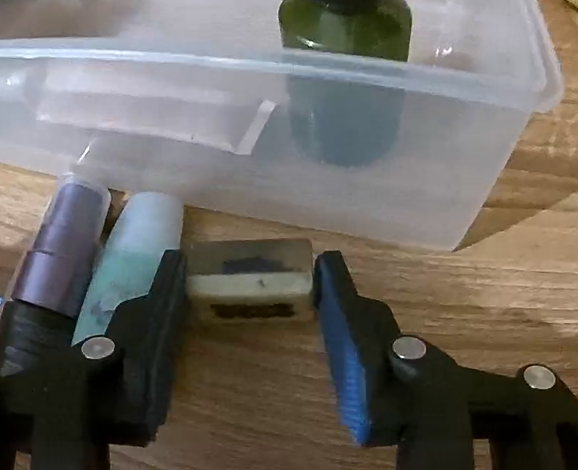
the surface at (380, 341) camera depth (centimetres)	8.9
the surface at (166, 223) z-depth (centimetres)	13.9
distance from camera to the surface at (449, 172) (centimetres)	10.2
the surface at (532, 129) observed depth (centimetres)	15.9
